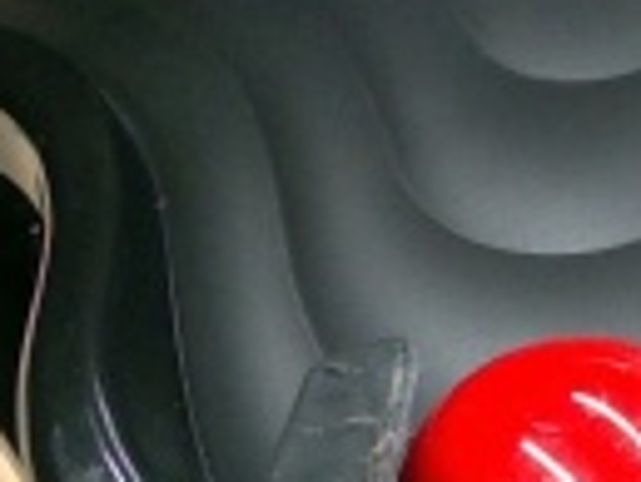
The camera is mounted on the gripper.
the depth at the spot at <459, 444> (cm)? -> Approx. 8.7 cm
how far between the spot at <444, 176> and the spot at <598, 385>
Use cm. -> Approx. 8.2 cm
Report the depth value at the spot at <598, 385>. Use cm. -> Approx. 8.7 cm
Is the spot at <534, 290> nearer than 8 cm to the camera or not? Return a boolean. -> False
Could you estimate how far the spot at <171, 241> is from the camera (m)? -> Approx. 0.171 m
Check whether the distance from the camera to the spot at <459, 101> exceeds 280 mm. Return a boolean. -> False
